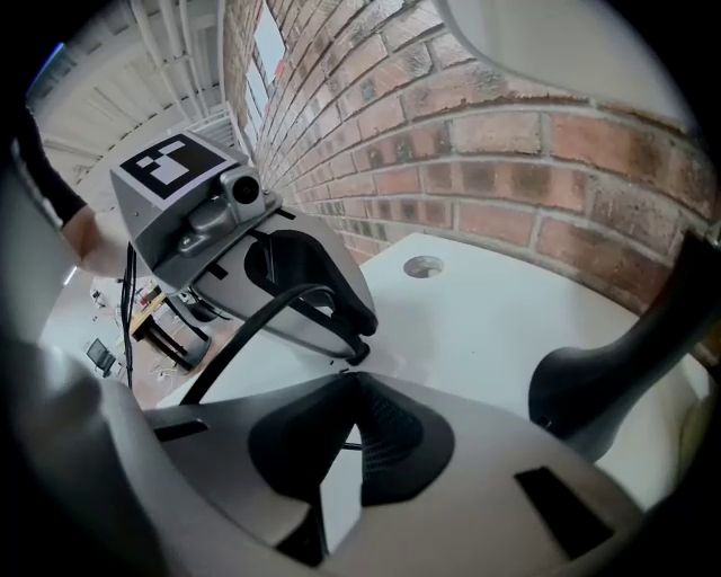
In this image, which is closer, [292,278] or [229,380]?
[292,278]

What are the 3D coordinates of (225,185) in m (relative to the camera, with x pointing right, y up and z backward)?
(-0.095, 0.072, -0.092)

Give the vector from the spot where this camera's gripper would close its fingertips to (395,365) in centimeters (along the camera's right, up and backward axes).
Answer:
(3.9, -1.7, -3.3)

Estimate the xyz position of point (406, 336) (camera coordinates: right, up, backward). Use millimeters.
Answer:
(45, -49, -159)

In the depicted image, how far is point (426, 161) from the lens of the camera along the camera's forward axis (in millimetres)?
220

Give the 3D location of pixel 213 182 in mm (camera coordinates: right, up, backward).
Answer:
(-109, 78, -92)

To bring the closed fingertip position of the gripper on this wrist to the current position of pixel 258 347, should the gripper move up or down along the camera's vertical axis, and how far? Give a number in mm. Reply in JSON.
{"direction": "down", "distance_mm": 29}

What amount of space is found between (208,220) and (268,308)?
0.082 meters

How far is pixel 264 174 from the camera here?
114.7 cm

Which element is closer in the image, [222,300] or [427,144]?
[222,300]

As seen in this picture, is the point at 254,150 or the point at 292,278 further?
the point at 254,150

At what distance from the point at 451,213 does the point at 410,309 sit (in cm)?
17.8

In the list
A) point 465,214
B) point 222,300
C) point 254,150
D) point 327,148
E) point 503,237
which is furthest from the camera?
point 254,150

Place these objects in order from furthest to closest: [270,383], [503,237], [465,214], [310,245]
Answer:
[465,214]
[503,237]
[270,383]
[310,245]

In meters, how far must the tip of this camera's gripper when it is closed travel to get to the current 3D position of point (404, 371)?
0.056

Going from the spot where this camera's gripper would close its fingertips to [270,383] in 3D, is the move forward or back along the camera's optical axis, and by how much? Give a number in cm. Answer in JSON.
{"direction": "forward", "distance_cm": 4.9}

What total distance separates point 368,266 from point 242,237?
194 millimetres

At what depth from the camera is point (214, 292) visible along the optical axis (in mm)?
91

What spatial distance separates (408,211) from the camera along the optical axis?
0.311 metres

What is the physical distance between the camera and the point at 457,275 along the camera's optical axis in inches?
7.84

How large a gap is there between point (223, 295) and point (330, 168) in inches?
19.00

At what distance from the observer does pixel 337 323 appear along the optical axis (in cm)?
10.9

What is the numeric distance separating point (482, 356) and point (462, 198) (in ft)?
0.705

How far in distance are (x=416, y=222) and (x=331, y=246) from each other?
24.6 centimetres

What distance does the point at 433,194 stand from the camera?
247 millimetres

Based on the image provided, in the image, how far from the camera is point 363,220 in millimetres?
454

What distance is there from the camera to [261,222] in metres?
0.118
